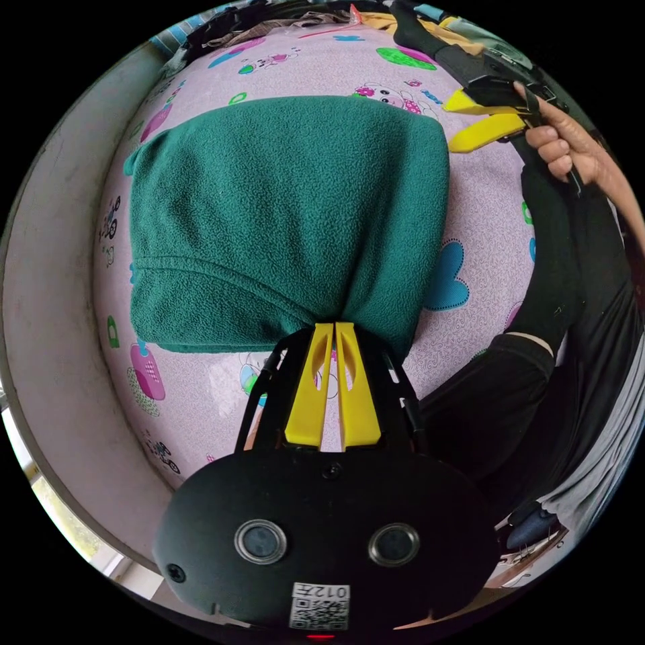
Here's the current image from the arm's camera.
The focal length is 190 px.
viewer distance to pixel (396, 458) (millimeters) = 49
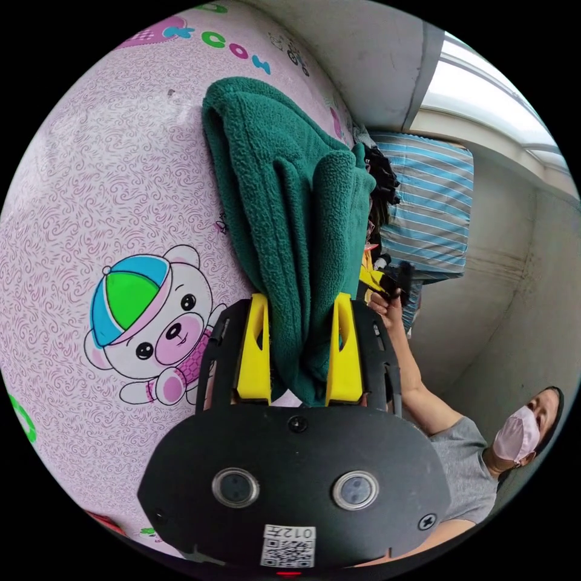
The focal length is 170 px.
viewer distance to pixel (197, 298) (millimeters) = 136
